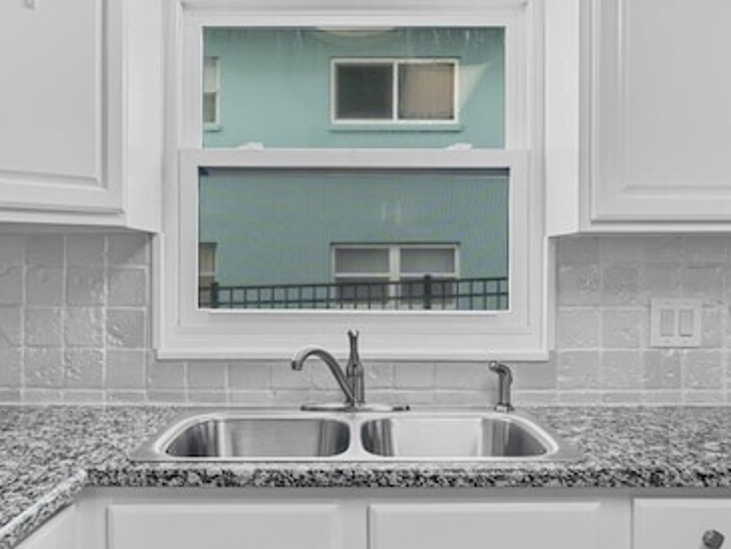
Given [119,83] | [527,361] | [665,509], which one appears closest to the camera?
[665,509]

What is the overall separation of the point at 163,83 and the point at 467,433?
123cm

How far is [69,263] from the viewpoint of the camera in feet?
7.04

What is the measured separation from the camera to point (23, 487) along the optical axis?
1336mm

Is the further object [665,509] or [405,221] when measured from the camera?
[405,221]

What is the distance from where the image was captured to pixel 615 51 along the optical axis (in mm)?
1810

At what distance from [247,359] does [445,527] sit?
2.75 ft

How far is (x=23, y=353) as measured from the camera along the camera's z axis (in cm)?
214

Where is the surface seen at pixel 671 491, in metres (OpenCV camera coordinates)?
(0.58, 0.41, 1.52)

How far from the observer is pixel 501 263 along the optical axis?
2.24 metres

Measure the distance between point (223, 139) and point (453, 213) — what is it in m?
0.68

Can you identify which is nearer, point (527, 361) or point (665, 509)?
point (665, 509)

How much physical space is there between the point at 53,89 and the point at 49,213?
0.89 ft

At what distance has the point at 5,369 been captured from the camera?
214 centimetres

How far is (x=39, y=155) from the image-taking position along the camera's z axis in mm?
1726

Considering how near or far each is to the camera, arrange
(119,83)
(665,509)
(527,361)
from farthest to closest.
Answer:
(527,361) → (119,83) → (665,509)

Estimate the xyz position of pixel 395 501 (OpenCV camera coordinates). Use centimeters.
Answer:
(6, 43, 150)

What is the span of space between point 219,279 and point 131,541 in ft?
2.95

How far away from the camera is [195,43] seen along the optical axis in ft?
7.37

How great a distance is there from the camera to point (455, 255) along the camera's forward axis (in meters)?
2.25

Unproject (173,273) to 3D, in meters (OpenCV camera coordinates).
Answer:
(-0.53, 0.00, 2.20)

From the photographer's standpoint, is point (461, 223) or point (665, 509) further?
point (461, 223)

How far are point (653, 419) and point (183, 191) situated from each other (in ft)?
4.45
